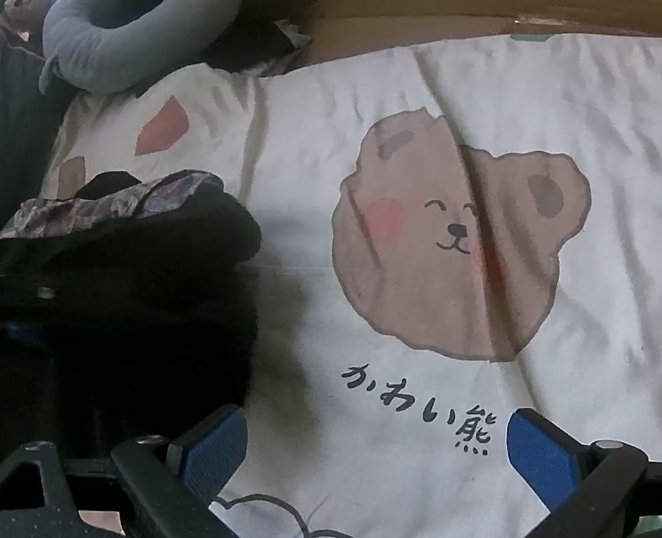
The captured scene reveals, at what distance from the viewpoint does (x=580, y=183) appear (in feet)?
0.996

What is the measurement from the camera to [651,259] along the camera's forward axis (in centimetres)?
25.2

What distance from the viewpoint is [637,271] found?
0.831 feet

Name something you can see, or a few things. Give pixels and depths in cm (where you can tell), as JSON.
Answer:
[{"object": "grey neck pillow", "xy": [141, 25], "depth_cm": 57.8}, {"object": "garment", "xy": [135, 266]}]

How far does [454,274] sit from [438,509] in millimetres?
144

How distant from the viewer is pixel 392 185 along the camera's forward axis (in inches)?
15.11

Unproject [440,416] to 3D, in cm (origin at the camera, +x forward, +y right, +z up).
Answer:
(27.0, 6.0, -8.1)

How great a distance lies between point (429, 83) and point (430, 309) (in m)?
0.230

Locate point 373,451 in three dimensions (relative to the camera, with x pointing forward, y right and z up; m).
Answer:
(0.278, 0.023, -0.104)

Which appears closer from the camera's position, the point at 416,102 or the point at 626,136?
the point at 626,136

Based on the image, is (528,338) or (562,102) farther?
(562,102)

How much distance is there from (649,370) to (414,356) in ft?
0.448

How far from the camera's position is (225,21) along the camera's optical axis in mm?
607

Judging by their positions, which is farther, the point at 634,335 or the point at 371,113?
the point at 371,113

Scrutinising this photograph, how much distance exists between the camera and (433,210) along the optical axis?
1.148 ft

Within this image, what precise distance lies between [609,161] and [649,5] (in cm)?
19.0

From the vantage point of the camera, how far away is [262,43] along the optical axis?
0.628 meters

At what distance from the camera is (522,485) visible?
0.740 ft
